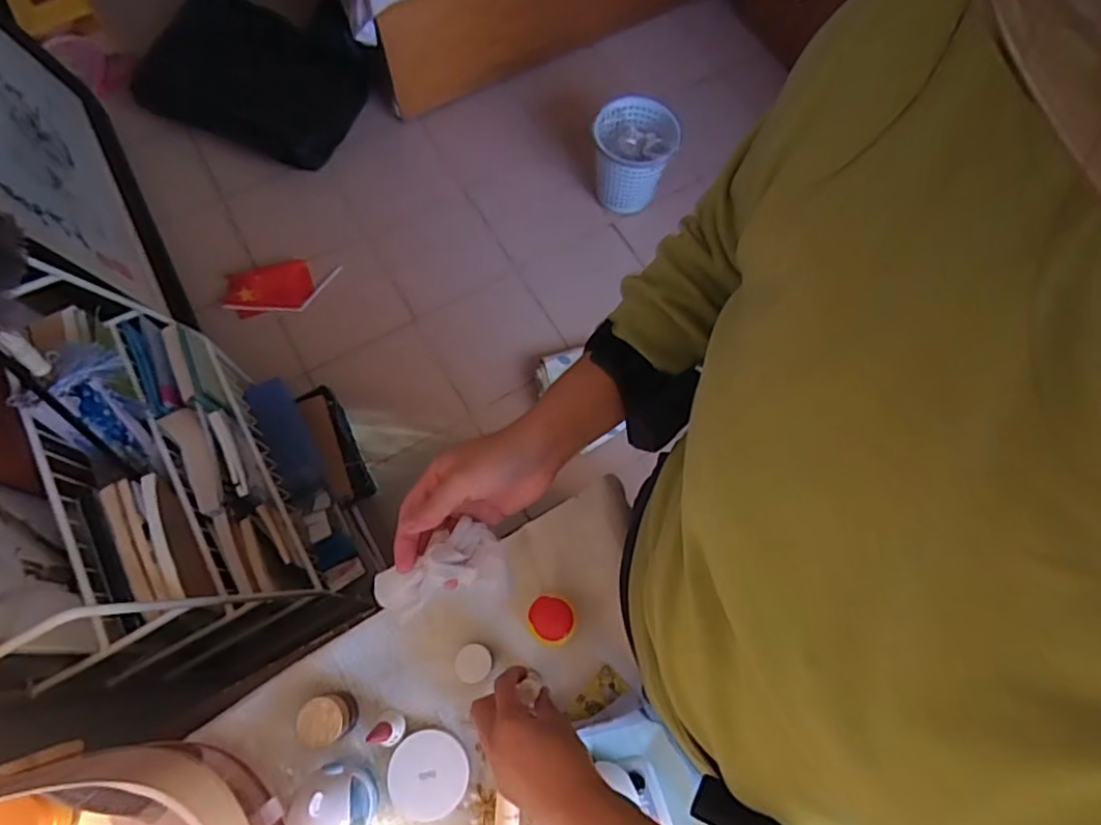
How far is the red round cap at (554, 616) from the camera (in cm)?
60.8
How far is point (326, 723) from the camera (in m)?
0.546
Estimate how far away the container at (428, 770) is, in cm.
56.7
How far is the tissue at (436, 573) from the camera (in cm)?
45.6
